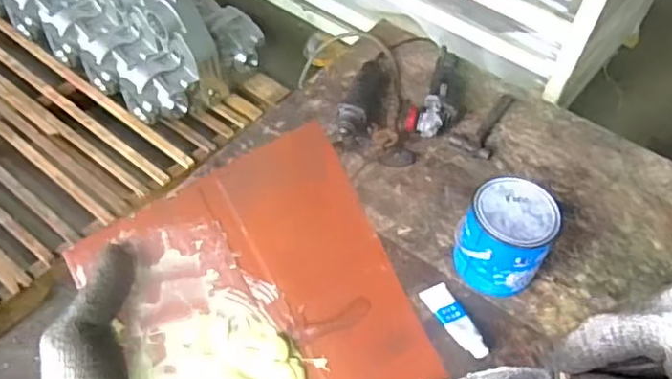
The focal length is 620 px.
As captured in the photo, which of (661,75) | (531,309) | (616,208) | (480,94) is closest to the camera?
(531,309)

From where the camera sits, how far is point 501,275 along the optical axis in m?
1.058

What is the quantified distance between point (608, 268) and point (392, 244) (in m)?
0.406

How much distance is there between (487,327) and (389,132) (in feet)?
1.426

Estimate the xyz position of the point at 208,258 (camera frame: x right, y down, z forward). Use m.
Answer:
(-0.078, 0.043, 0.383)

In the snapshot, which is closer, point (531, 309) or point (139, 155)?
point (531, 309)

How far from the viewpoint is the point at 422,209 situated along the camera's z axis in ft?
4.020

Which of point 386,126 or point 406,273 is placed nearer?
point 406,273

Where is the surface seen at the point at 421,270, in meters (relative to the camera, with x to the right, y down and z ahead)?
(0.158, 0.150, 1.150)

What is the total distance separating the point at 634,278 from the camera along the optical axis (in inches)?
45.34

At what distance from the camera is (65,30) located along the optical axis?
178.1cm

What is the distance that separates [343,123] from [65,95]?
951mm

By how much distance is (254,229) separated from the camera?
0.389 m

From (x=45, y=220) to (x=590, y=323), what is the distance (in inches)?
60.16

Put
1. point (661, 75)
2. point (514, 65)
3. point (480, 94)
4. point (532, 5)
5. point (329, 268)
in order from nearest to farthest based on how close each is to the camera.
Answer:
point (329, 268) < point (480, 94) < point (532, 5) < point (514, 65) < point (661, 75)

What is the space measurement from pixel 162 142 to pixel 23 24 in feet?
1.811

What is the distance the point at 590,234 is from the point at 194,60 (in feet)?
3.685

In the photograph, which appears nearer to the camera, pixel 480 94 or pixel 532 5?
pixel 480 94

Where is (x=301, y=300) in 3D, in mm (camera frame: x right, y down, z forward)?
(-21, 68, 375)

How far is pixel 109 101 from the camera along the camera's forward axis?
72.20 inches

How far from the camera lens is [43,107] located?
177.7cm

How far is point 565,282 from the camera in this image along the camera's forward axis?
114.0 centimetres

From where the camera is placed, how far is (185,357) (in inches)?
14.39
